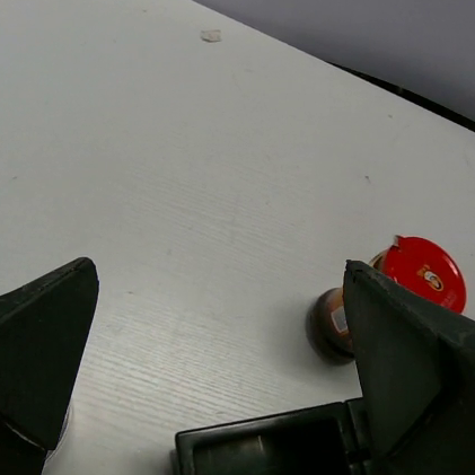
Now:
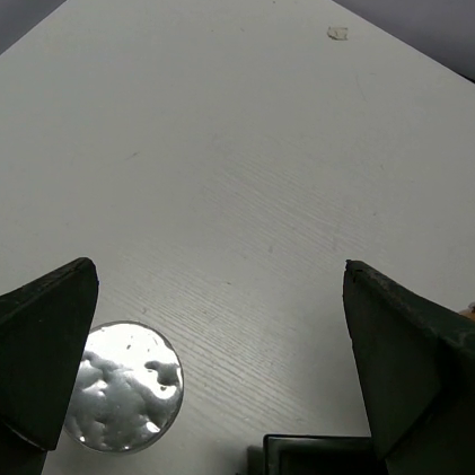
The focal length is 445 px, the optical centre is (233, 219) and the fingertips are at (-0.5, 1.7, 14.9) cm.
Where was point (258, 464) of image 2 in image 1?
[176, 464]
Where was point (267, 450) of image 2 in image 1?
[180, 447]
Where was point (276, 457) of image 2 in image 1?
[190, 452]
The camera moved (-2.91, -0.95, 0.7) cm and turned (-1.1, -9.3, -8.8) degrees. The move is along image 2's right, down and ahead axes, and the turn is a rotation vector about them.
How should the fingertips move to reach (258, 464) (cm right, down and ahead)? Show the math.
Match in image 1: (176, 464)
Lens distortion: small
Corrected for the turn = (176, 464) rotated by (1.1, 9.3, 8.8) degrees = (213, 444)
Parallax in x = 213 - 258 = -45 px
Pixels from centre = 213 - 233 = -20 px
Depth = (focal length * move right - pixels from centre * move ahead) / parallax = (445 * (-2.91) - (-20) * 0.7) / (-45) = (-1294.95 - (-14)) / (-45) = -1280.95 / (-45) = 28.5 cm
Right of the camera ≈ 1.6 cm
Down from the camera ≈ 15.9 cm
From the fingertips = (right, down, depth) - fingertips = (1.6, 15.9, 28.5) - (-0.5, 1.7, 14.9) = (2.1, 14.2, 13.6) cm
Between the fingers? no
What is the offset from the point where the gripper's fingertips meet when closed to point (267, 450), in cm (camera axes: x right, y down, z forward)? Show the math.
Match in image 1: (180, 447)
Lens distortion: small
Corrected for the turn = (180, 447) rotated by (1.1, 9.3, 8.8) degrees = (220, 429)
Parallax in x = 220 - 267 = -47 px
Pixels from centre = 220 - 233 = -13 px
Depth = (focal length * move right - pixels from centre * move ahead) / parallax = (445 * (-2.91) - (-13) * 0.7) / (-47) = (-1294.95 - (-9.1)) / (-47) = -1285.85 / (-47) = 27.4 cm
Right of the camera ≈ 2.1 cm
Down from the camera ≈ 14.4 cm
From the fingertips = (right, down, depth) - fingertips = (2.1, 14.4, 27.4) - (-0.5, 1.7, 14.9) = (2.6, 12.7, 12.5) cm
Between the fingers? no
